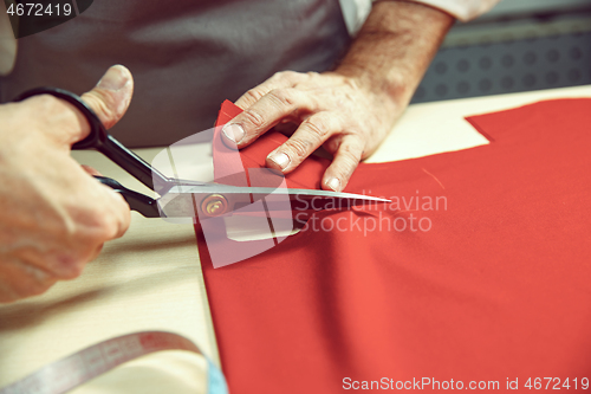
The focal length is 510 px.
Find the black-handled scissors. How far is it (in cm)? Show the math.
Pixel: (174, 187)
Edge pixels: (18, 98), (387, 201)
Span in pixels = sqrt((387 - 18)^2 + (201 - 98)^2) = 383 px
Real span: about 23.6 cm
Distance = focal length * real span / span in pixels = 510 * 23.6 / 383 = 31.4 cm
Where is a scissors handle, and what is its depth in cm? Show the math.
Pixel: (106, 141)
Edge pixels: (36, 88), (166, 189)
Span in pixels = sqrt((166 - 36)^2 + (189 - 88)^2) = 165 px
Real span: about 9.6 cm
Distance = focal length * real span / span in pixels = 510 * 9.6 / 165 = 29.7 cm
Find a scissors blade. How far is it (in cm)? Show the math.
Pixel: (246, 197)
Edge pixels: (158, 199), (390, 201)
Span in pixels = sqrt((390 - 158)^2 + (201 - 199)^2) = 232 px
Real span: about 14.6 cm
Distance = focal length * real span / span in pixels = 510 * 14.6 / 232 = 32.1 cm
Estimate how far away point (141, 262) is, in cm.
32.4
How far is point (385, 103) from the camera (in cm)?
47.8
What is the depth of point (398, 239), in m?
0.319
